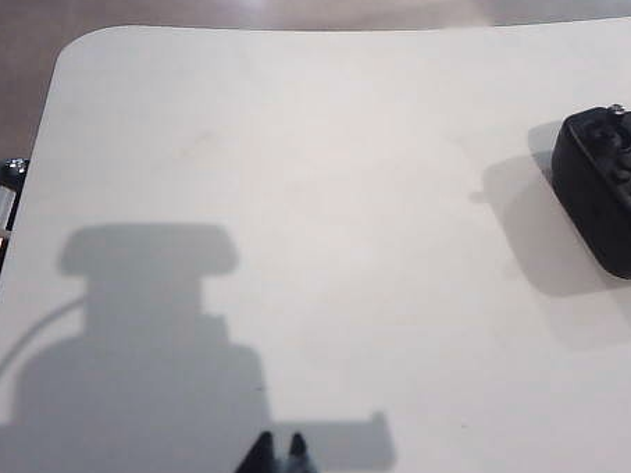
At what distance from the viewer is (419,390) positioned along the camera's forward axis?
0.976ft

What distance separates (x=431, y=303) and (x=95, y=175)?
216 mm

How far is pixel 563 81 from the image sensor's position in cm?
46.3

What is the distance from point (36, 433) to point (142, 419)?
0.04m

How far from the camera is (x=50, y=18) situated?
6.162 ft

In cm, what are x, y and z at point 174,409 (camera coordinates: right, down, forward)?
(-6.3, 7.7, 29.0)

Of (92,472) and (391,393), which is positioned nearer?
(92,472)

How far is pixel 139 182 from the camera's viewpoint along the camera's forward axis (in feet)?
1.27

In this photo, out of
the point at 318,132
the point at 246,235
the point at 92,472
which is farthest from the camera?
the point at 318,132

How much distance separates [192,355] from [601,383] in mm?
195

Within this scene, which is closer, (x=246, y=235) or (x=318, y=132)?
(x=246, y=235)

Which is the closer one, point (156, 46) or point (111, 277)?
point (111, 277)

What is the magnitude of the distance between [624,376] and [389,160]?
185 millimetres

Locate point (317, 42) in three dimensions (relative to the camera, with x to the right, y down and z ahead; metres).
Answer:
(0.002, -0.155, 0.497)

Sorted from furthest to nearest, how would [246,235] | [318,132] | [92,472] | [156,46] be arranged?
[156,46] > [318,132] > [246,235] > [92,472]

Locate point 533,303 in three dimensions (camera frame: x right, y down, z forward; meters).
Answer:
(0.115, 0.036, 0.332)

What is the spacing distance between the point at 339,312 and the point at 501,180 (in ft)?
0.48

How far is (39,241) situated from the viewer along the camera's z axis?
1.155ft

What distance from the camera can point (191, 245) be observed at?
354 mm

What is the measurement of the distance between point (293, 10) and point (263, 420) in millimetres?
1811

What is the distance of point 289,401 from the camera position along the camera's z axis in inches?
11.54

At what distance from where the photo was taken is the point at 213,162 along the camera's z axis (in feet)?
1.32

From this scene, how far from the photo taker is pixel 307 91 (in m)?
0.46
